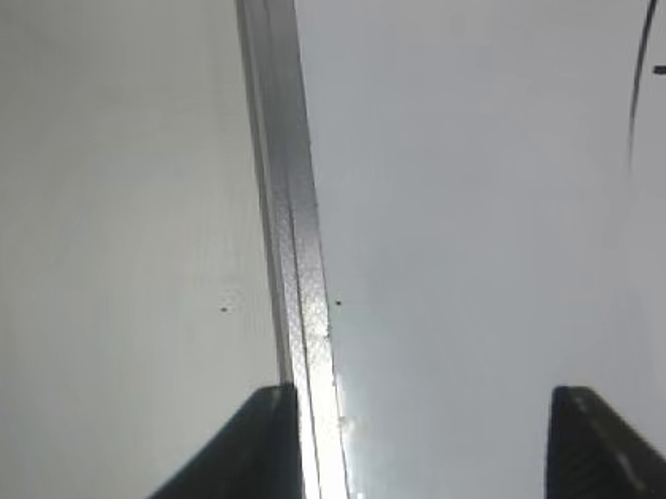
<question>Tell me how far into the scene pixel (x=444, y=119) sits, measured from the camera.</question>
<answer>12.0 inches</answer>
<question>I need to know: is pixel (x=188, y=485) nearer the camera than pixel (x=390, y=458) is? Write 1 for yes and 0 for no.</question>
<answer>1</answer>
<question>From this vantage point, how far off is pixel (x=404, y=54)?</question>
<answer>11.8 inches</answer>
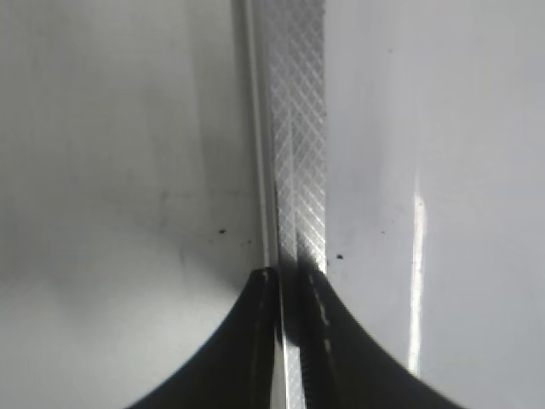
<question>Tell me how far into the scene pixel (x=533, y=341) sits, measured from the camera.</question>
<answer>6.6 inches</answer>
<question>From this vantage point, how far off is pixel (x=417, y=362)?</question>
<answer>5.9 inches</answer>
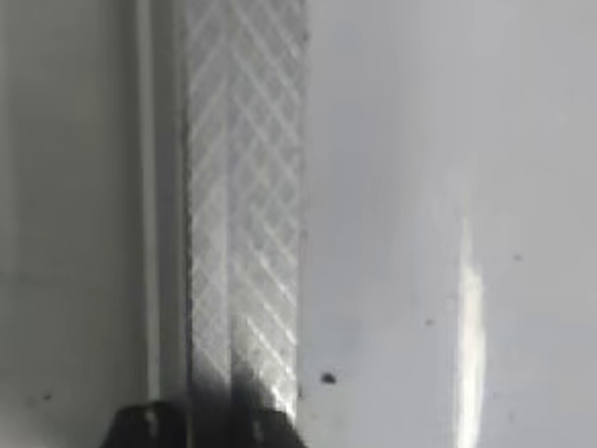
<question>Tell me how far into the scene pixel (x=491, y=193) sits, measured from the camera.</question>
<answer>4.9 inches</answer>
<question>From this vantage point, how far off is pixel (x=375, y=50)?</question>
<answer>4.4 inches</answer>
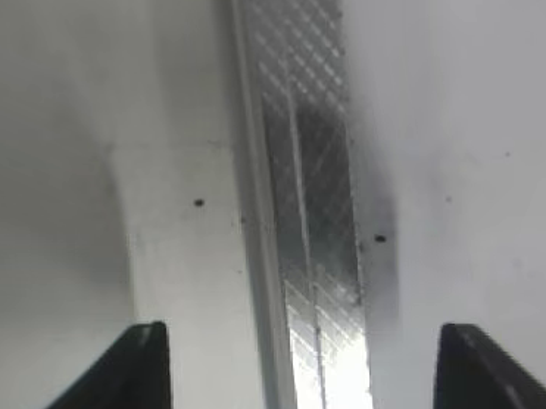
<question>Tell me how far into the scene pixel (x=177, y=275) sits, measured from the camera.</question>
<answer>5.3 inches</answer>
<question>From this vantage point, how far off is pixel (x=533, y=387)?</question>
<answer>3.7 inches</answer>
